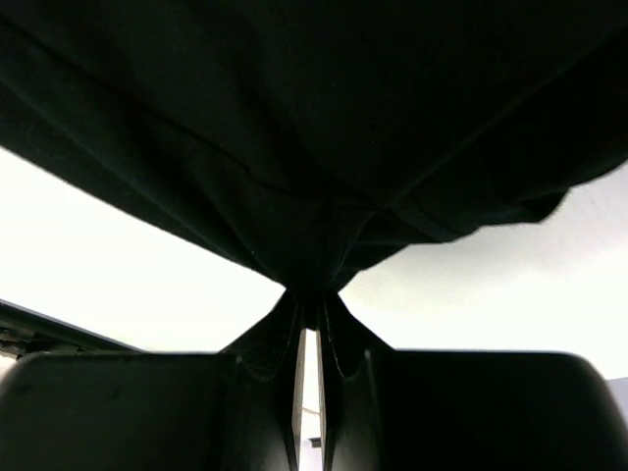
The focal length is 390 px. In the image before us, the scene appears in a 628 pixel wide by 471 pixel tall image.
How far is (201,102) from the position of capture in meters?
0.10

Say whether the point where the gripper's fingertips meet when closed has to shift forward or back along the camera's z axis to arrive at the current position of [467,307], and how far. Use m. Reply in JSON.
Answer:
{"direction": "forward", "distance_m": 0.047}

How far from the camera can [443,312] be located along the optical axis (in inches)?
7.93

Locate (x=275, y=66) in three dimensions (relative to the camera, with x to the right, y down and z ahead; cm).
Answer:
(-0.9, -4.1, 9.4)

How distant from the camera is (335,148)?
0.11 m

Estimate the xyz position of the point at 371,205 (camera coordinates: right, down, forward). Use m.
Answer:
(0.019, -0.009, 0.119)

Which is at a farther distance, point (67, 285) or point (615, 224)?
point (67, 285)

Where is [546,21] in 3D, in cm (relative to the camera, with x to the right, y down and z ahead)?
(5.1, -4.6, 8.2)

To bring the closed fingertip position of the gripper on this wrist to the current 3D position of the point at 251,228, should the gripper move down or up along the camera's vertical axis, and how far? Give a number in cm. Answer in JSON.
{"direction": "up", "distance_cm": 2.3}

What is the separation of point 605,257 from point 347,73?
136 millimetres

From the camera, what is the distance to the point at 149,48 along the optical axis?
0.10 m

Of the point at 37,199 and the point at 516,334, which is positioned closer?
the point at 37,199

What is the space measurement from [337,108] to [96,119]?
0.07m

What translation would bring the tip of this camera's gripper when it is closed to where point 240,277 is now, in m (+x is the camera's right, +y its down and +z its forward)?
(-0.034, 0.000, 0.040)

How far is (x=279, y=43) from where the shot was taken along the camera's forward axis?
90 millimetres

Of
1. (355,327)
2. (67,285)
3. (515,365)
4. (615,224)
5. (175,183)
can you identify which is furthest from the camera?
(67,285)

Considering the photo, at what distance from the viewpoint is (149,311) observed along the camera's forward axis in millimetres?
230

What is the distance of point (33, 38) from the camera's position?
97mm

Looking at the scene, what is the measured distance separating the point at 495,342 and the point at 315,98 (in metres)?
0.19

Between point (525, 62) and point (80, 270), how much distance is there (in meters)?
0.21

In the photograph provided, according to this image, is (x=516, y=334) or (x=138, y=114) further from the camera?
(x=516, y=334)

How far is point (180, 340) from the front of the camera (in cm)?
26.1

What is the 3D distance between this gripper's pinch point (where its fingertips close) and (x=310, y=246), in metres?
0.03

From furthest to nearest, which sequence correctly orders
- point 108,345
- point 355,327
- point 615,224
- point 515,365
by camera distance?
point 108,345
point 615,224
point 355,327
point 515,365

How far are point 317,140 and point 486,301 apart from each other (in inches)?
5.18

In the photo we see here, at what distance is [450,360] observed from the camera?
33 mm

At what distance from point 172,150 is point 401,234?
77 millimetres
